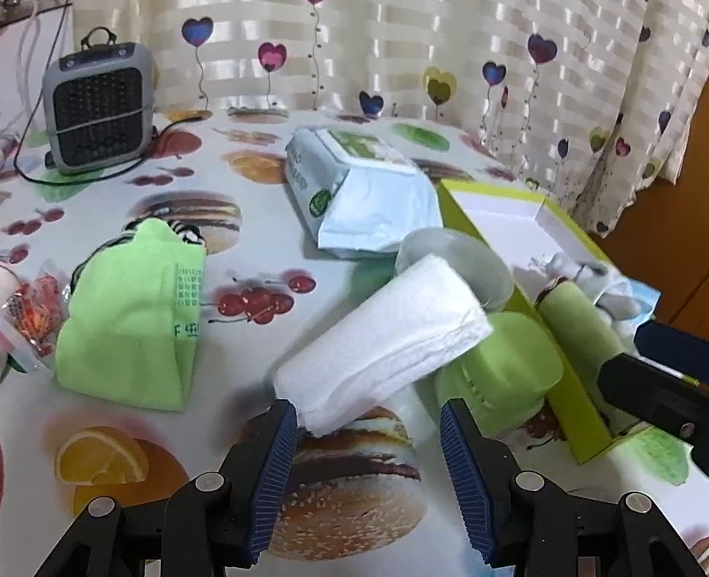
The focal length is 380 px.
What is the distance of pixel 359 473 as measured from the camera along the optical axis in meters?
0.171

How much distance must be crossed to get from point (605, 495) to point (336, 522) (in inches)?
6.73

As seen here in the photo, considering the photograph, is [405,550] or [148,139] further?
[148,139]

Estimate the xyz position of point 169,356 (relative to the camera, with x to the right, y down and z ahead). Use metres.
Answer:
(-0.095, 0.033, 0.176)

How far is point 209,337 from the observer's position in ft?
0.696

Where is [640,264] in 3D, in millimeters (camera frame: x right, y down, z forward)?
(802, -82, 848)

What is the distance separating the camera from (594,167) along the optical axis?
0.828m

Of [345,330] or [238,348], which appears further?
[238,348]

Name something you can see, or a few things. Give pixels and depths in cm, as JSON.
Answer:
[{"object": "green tub", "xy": [497, 370], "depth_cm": 15.9}, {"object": "rolled white towel", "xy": [380, 345], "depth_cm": 16.9}]

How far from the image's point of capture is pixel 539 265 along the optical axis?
33.7 cm

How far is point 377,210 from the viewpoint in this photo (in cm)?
26.1

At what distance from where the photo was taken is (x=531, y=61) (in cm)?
61.5

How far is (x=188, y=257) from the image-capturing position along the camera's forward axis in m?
0.206

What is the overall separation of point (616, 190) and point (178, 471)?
42.18 inches

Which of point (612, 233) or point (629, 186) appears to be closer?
point (629, 186)

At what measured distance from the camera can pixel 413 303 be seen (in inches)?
6.68

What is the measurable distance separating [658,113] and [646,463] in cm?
87.5
